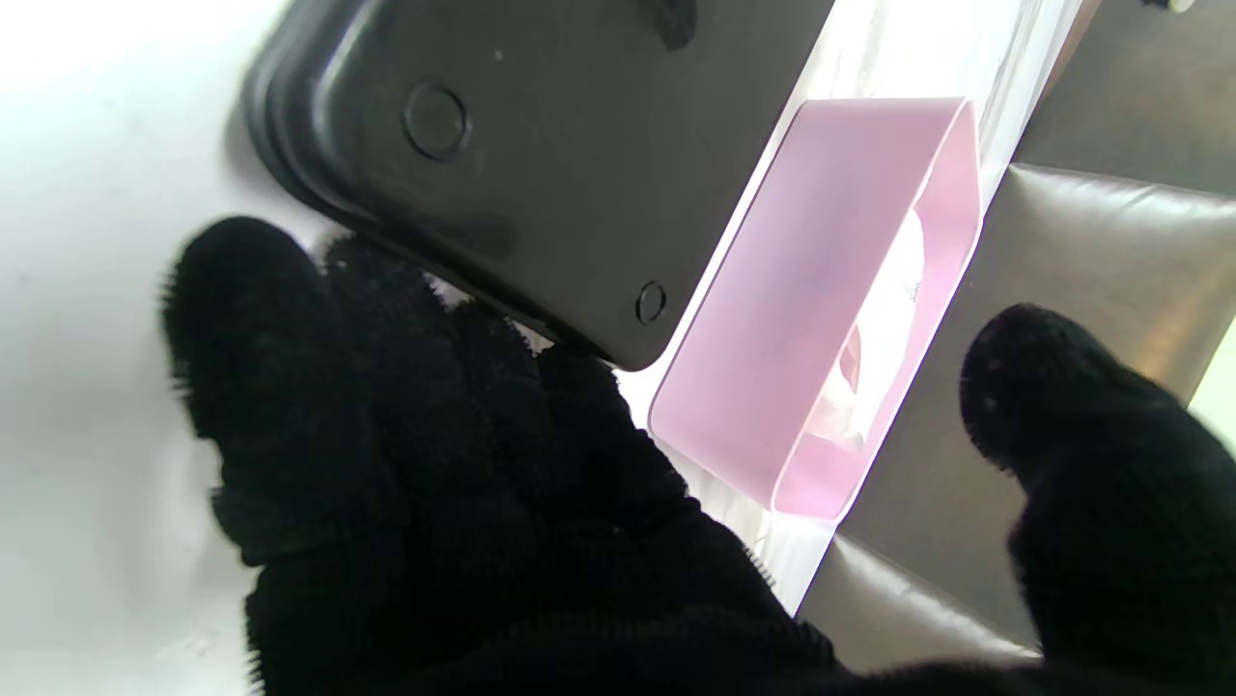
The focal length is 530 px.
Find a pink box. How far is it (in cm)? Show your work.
Location: (877, 156)
Edges: (736, 486), (924, 99)
Size in the image = √((924 − 736)² + (486 − 99)²) = 430 px
Physical size ≈ 15.3 cm
Depth = focal length × physical size ÷ size in the image = 530 × 15.3 ÷ 430 = 18.9 cm
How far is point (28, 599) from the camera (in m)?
0.096
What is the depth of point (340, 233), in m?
0.097
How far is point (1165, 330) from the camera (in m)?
0.401
